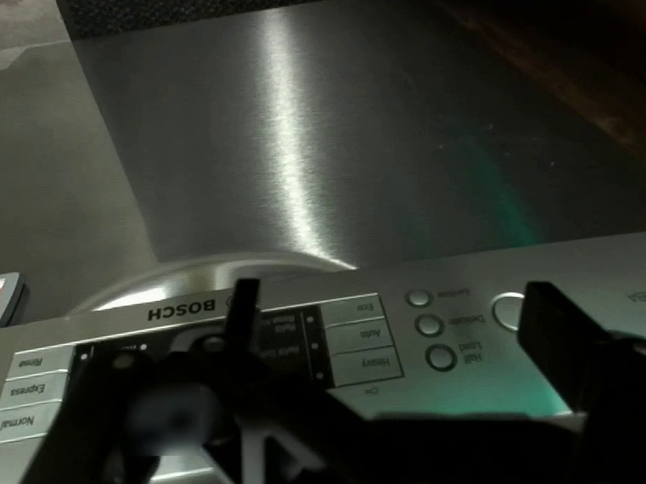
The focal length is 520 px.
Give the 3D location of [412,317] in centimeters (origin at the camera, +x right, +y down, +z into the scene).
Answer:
(4.1, 3.5, 24.2)

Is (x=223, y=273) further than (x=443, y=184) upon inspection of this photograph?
No

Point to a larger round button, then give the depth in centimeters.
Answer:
[507,312], 24.3 centimeters

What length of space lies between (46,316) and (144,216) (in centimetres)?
10.0

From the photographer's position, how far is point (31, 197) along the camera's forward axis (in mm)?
395

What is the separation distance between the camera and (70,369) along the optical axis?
0.767 feet

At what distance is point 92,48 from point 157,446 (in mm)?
749

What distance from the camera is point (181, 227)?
342 mm

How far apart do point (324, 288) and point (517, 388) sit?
0.318ft

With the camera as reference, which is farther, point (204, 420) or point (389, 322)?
point (389, 322)

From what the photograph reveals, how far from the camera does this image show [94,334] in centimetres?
24.6

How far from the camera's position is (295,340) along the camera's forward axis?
9.34 inches

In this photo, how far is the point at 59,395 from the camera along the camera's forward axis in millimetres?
223

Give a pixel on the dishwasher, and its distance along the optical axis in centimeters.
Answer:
[205, 147], 43.0 centimeters

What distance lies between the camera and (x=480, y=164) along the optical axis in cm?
37.0

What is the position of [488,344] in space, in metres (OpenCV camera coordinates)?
(0.072, 0.045, 0.232)

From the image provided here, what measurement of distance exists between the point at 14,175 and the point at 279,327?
1.060 ft

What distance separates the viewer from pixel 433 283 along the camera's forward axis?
0.844ft

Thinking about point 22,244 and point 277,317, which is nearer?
point 277,317
